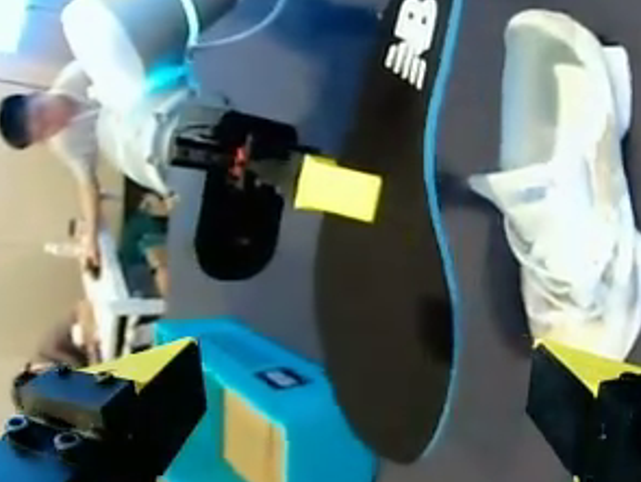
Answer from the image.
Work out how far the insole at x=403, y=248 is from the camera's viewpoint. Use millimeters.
203
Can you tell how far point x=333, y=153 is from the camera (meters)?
0.59
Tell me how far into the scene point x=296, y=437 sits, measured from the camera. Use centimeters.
43
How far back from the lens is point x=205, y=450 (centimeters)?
78
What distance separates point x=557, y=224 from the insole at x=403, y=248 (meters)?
0.11
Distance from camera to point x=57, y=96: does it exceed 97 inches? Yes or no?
No.
